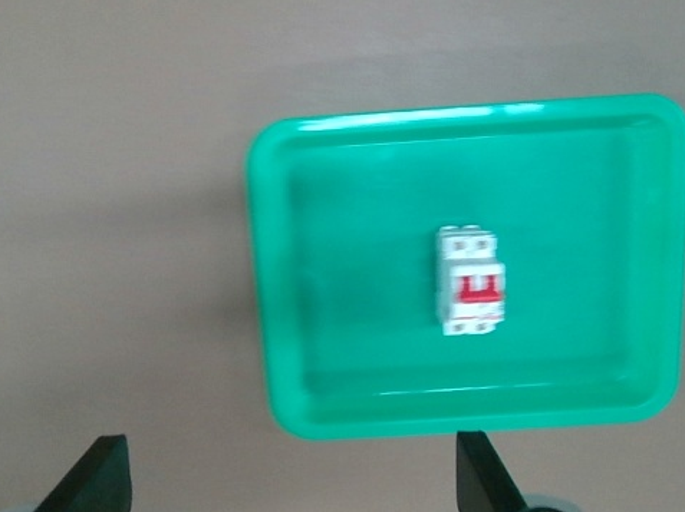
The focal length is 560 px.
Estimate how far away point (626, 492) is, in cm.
49.6
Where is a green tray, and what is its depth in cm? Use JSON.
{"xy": [579, 181], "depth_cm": 44.2}
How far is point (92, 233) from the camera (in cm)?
45.9
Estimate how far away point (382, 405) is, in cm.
47.3
